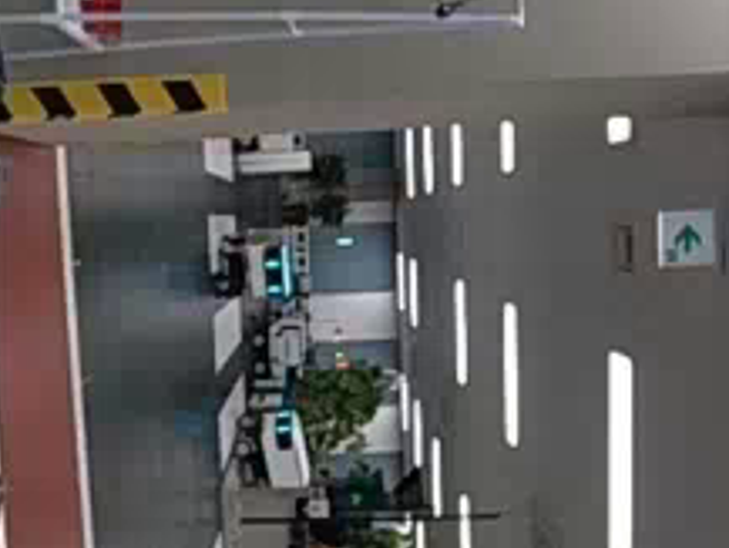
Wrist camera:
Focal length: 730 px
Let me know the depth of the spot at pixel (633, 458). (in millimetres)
4076 millimetres
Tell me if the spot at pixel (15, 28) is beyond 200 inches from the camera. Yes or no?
no
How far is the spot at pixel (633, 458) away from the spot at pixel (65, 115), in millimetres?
3416 millimetres
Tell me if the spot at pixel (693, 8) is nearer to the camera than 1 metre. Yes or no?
no
